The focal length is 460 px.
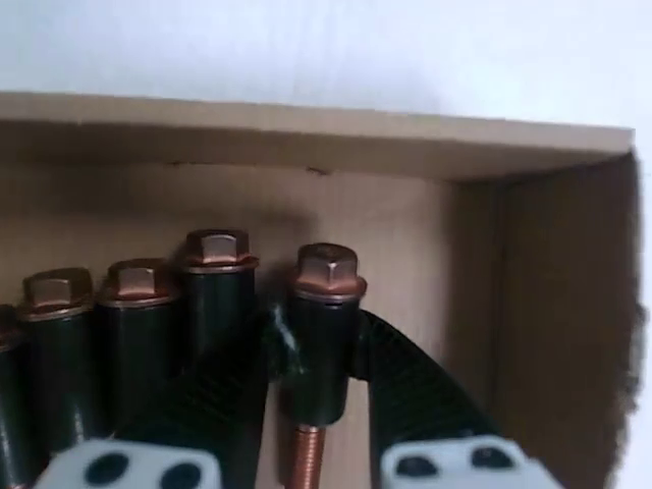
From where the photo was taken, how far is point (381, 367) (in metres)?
0.105

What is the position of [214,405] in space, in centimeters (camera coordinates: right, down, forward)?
(-2.4, 3.2, 9.1)

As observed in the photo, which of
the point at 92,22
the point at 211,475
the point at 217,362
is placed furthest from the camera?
the point at 92,22

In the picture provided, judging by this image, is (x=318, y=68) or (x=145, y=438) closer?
(x=145, y=438)

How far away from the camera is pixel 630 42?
0.453ft

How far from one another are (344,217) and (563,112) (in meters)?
0.072

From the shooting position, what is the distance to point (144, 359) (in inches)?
4.45

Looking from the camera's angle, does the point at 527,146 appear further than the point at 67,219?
No

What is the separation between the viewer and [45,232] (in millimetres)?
129

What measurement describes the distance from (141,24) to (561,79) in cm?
12.2

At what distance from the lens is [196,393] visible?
9.5 centimetres

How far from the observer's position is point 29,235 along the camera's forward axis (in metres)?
0.128

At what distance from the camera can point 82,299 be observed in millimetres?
114

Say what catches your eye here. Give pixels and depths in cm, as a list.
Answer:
- cardboard box (408, 218): 13.7 cm

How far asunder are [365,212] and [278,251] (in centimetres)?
2.8

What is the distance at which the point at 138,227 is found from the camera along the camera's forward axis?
0.131 metres

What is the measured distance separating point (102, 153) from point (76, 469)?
7.4 centimetres

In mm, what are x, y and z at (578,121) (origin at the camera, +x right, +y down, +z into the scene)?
(72, -37, 137)
